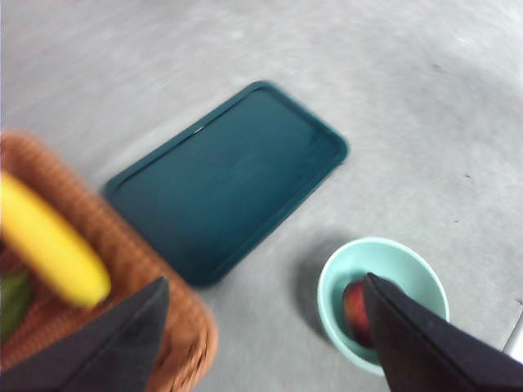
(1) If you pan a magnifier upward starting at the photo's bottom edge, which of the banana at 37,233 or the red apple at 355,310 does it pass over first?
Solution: the red apple
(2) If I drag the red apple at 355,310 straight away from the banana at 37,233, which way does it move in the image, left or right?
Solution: right
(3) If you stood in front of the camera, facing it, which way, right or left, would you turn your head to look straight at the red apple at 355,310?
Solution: left
